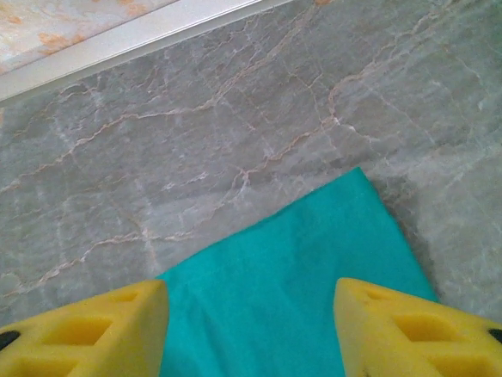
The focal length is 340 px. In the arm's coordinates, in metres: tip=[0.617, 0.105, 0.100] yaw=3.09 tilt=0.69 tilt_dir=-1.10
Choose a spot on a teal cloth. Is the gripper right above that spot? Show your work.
Teal cloth: at (252, 297)
Spot straight below the gripper: (306, 260)
Offset right in the image ≈ -0.027 m
Offset up in the image ≈ -0.018 m
Image right, in the arm's axes = (cos(yaw), sin(yaw)) = (cos(3.09), sin(3.09)) = (-0.999, 0.052)
Image up, in the arm's axes = (-sin(yaw), cos(yaw)) = (-0.052, -0.999)
Move = offset right × image right + offset up × image up = -0.027 × (-0.999, 0.052) + (-0.018) × (-0.052, -0.999) = (0.028, 0.017) m
Goal = tip + move = (0.617, 0.105) + (0.028, 0.017) = (0.645, 0.122) m
Length of the move = √(0.028² + 0.017²) = 0.033 m
Lined up (within 0.02 m)? 0.033 ≥ 0.02, so no
